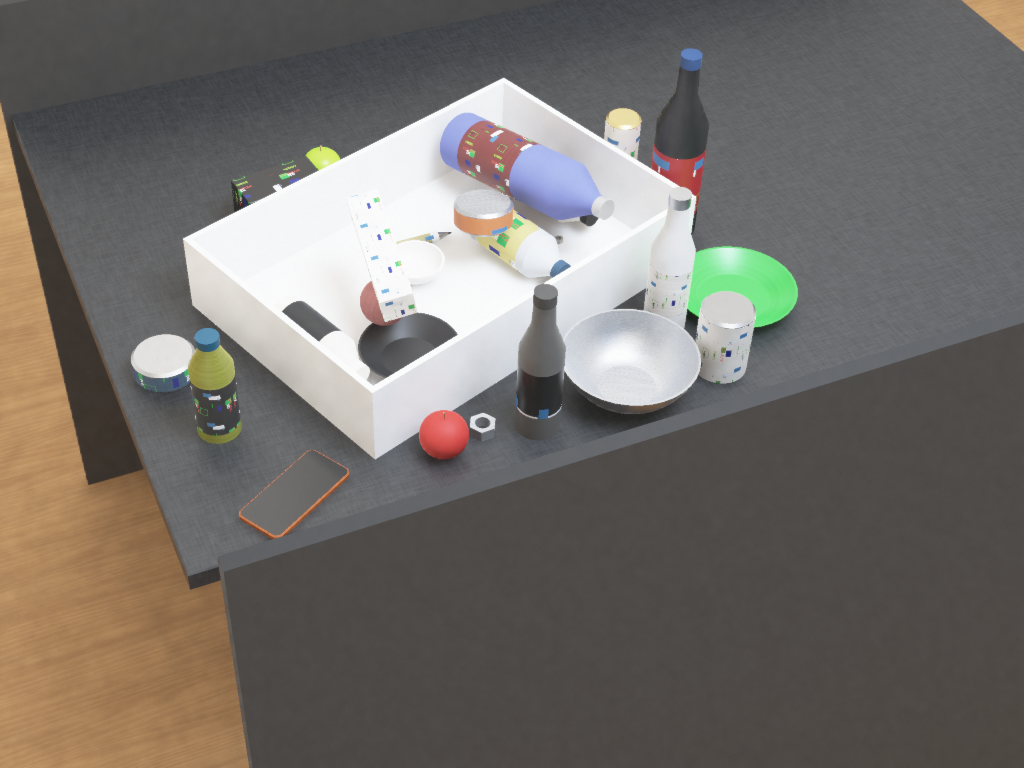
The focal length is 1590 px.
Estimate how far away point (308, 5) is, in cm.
265.4
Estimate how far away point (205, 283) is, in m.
2.173
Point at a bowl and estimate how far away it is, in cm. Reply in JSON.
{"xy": [630, 360], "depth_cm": 218.0}
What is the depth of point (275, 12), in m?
2.636
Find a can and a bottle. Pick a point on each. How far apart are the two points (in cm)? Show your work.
Can: pixel (162, 363), depth ≈ 210.4 cm
Bottle: pixel (526, 249), depth ≈ 225.6 cm
Gap in the image plane ≈ 51.1 cm
Depth gap = 225.6 - 210.4 = 15.2 cm
Straight-line distance = √(gap in the image plane² + depth gap²) = √(51.1² + 15.2²) = 53.3 cm
